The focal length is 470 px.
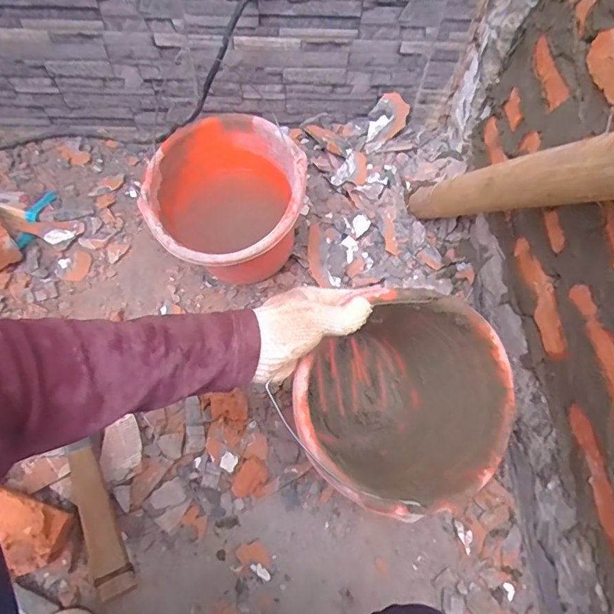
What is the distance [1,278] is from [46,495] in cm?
37.0

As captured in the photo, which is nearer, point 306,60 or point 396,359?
point 396,359

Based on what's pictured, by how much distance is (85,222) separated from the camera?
80.6 centimetres

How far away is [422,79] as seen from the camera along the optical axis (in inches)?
32.82

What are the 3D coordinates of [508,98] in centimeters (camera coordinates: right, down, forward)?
(30.2, -31.2, 70.8)

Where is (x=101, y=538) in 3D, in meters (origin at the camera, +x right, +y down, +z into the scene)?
(-0.257, 0.289, 0.591)

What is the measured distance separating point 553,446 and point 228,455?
41.2 centimetres

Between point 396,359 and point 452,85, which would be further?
point 452,85

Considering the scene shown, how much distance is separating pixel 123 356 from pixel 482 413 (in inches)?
15.73

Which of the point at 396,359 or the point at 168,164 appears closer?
the point at 396,359

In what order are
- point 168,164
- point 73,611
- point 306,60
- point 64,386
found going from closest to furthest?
1. point 64,386
2. point 73,611
3. point 168,164
4. point 306,60

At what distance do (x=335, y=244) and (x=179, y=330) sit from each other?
47.0 centimetres

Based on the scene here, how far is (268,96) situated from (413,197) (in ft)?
1.047

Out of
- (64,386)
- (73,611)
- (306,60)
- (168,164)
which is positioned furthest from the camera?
(306,60)

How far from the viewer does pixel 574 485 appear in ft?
1.799

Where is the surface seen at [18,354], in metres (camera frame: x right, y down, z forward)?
(-0.187, 0.031, 0.306)

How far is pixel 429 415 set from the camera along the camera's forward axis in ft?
1.990

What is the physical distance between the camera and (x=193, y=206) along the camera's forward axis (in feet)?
2.385

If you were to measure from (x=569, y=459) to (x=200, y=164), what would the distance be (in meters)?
0.648

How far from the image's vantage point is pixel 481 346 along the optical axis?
1.763ft

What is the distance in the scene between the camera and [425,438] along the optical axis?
1.945 feet

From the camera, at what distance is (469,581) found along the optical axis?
0.588 metres

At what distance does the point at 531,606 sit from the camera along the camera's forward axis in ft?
1.887
